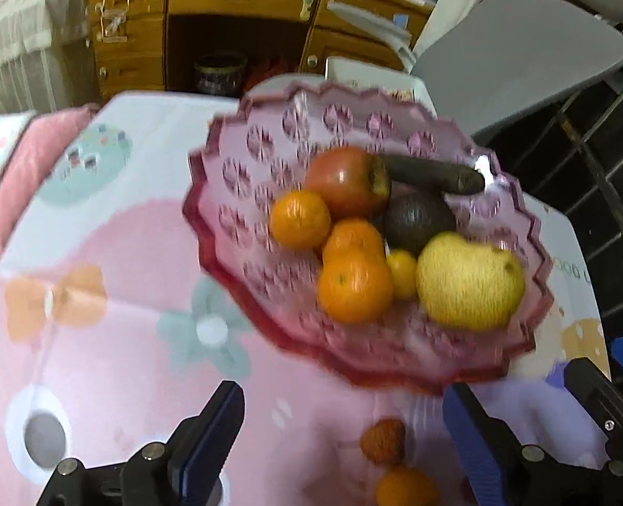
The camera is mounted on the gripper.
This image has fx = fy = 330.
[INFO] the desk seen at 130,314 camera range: 0.20 m
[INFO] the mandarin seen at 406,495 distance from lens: 0.14 m
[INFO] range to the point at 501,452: 0.06 m
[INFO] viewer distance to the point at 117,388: 0.17 m
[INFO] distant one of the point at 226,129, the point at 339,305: The point at 226,129
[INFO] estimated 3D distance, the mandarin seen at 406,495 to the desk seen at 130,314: 0.21 m
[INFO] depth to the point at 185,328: 0.20 m
